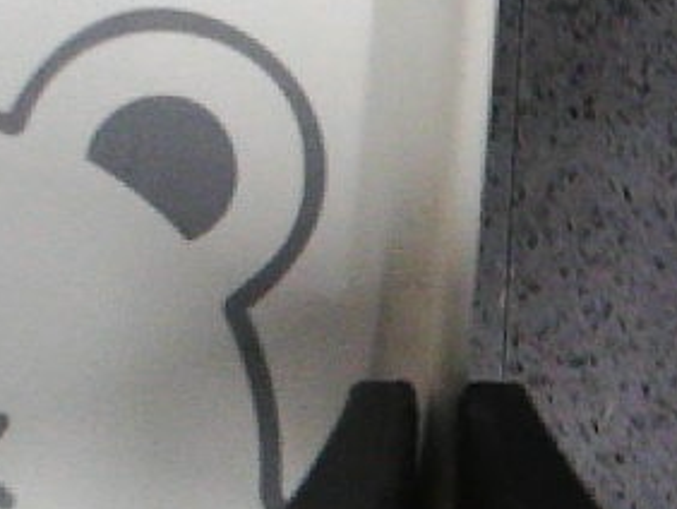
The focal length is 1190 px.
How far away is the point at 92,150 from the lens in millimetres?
140

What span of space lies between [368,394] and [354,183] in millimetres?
32

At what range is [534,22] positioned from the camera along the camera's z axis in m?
0.234

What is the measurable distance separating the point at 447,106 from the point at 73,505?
62 mm

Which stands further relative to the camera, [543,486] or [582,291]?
[582,291]

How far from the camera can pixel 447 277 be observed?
13.4 centimetres

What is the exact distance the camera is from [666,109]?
231 millimetres

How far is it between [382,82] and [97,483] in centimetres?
5.6

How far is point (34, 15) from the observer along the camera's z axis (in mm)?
140

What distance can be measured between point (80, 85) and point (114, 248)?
0.019m

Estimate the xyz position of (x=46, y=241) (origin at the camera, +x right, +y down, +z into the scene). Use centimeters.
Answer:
(-3.3, -0.2, 14.0)

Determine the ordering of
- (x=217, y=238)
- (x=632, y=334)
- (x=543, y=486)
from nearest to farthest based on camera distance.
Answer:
(x=543, y=486) → (x=217, y=238) → (x=632, y=334)

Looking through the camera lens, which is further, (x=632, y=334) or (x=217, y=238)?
(x=632, y=334)

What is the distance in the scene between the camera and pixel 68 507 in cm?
14.0

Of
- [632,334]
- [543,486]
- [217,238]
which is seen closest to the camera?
[543,486]

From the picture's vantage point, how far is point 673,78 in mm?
231

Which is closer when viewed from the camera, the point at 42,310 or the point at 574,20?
the point at 42,310

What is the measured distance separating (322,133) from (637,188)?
0.362 ft

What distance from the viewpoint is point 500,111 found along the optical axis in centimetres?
23.3

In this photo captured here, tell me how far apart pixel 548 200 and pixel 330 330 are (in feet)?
0.343

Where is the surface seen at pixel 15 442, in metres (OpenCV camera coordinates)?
(-0.036, 0.021, 0.140)

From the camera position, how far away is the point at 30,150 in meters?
0.140

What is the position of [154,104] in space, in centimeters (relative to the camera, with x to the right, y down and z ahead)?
(-2.1, -1.7, 13.9)
